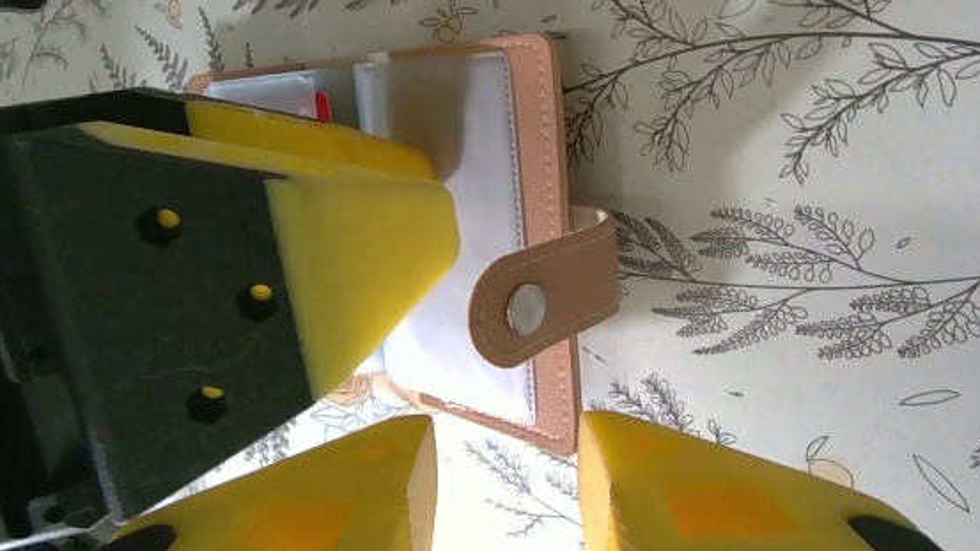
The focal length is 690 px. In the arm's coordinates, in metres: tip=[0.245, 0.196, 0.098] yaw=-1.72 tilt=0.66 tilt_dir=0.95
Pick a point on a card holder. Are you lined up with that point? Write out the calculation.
Card holder: at (484, 351)
Going straight down, the gripper lands at: (711, 283)
Gap right in the picture ≈ -0.021 m
Gap up in the picture ≈ 0.001 m
Picture right, in the arm's axes = (cos(yaw), sin(yaw)) = (cos(-1.72), sin(-1.72)) = (-0.149, -0.989)
Picture up, in the arm's axes = (-sin(yaw), cos(yaw)) = (0.989, -0.149)
Move = gap right × picture right + gap up × picture up = -0.021 × (-0.149, -0.989) + 0.001 × (0.989, -0.149) = (0.004, 0.021) m
Goal = tip + move = (0.245, 0.196) + (0.004, 0.021) = (0.249, 0.217) m
Distance to move = √(0.004² + 0.021²) = 0.021 m
Lined up (within 0.02 m)? 0.021 ≥ 0.02, so no
